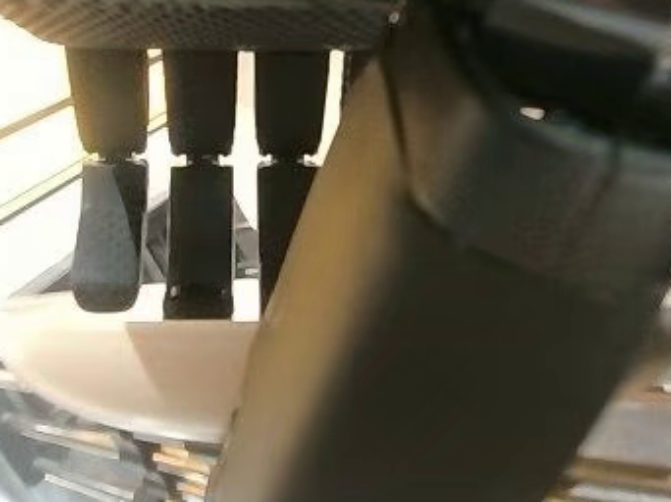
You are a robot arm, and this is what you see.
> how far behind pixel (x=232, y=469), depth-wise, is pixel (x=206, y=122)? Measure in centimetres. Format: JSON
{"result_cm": 3}
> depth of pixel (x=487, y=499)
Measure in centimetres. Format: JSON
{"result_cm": 8}
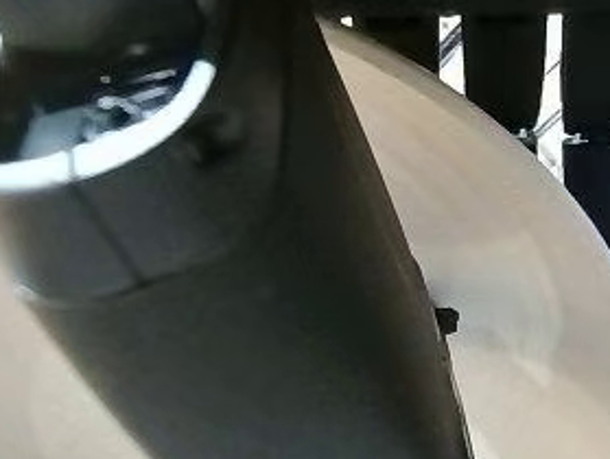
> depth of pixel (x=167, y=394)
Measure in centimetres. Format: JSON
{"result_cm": 7}
